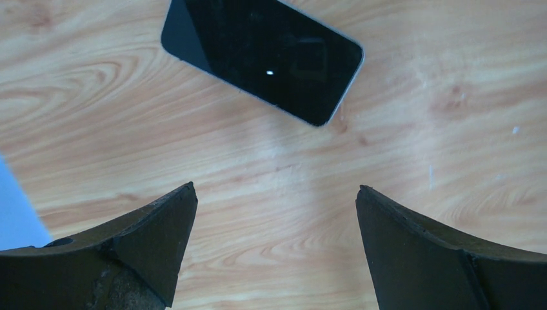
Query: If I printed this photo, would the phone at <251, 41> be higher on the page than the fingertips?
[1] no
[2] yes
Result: [2]
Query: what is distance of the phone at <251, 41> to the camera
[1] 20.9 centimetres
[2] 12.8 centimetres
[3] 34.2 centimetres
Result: [1]
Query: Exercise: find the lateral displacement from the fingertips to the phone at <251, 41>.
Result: Left: 1.9 centimetres.
